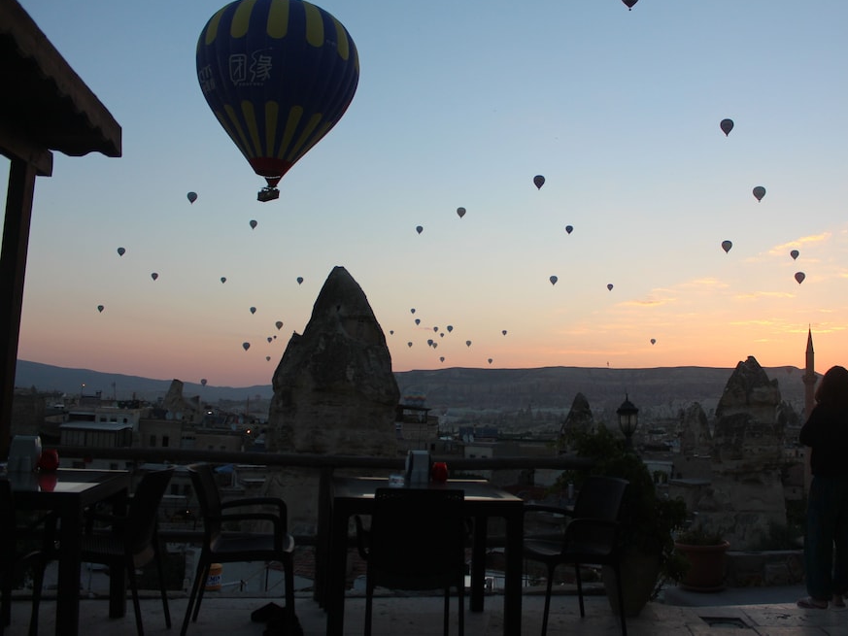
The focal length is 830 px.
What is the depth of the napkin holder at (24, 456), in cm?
359.4
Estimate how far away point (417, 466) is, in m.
3.871
